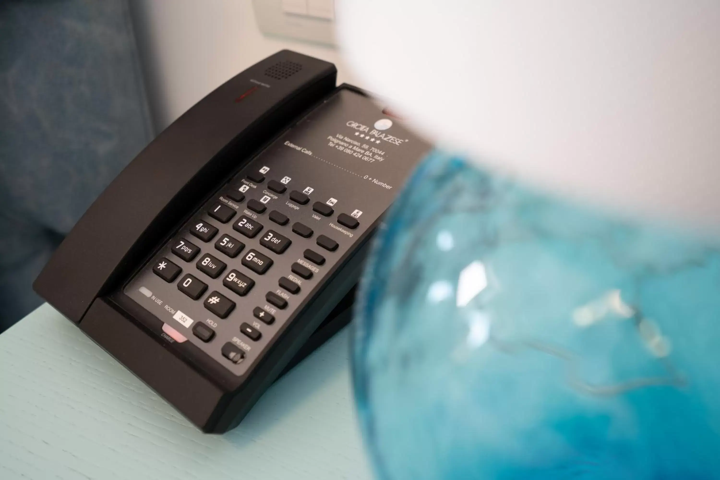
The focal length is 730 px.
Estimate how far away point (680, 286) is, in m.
0.213
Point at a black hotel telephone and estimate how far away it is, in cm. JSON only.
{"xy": [236, 237], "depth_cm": 37.1}
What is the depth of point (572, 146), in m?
0.197
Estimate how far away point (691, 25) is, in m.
0.188
